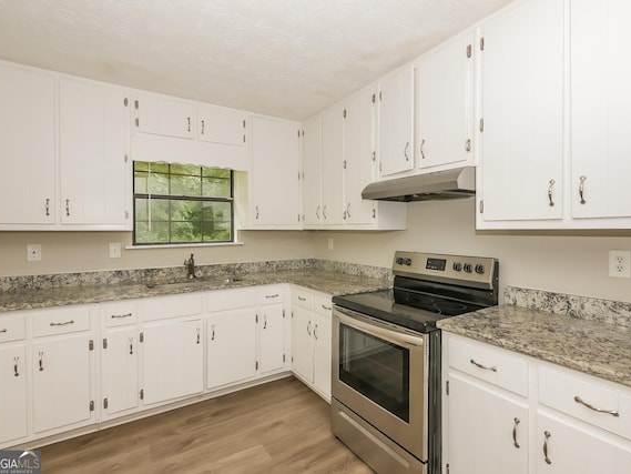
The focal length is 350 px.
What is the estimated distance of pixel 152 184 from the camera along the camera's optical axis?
3094 millimetres

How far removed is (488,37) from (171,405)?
3.16m

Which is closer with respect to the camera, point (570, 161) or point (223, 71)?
point (570, 161)

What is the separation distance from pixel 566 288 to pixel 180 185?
3027mm

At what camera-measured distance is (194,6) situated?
1.67 metres

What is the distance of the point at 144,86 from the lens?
2.61 meters

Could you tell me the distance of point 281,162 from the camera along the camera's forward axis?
338 cm

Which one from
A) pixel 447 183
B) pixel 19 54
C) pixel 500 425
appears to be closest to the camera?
pixel 500 425

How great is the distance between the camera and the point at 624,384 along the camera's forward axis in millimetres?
1060

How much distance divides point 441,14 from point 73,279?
3065 mm

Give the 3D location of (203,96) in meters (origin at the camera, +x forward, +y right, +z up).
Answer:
(2.80, -0.89, 1.13)

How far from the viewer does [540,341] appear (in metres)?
1.36

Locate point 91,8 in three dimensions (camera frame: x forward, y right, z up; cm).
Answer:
(169, -107, 109)

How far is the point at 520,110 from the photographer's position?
1.61 m

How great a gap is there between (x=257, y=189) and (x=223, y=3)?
5.72ft

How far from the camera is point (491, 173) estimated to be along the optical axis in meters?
1.75

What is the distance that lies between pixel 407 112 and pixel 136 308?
2266 millimetres

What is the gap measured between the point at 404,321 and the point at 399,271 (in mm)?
861

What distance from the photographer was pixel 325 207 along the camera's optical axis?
310cm

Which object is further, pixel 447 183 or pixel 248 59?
pixel 248 59

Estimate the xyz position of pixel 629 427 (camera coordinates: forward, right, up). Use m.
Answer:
(1.07, 0.99, -0.60)

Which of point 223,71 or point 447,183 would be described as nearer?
point 447,183

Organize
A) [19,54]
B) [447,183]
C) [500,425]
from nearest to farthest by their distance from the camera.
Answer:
1. [500,425]
2. [447,183]
3. [19,54]
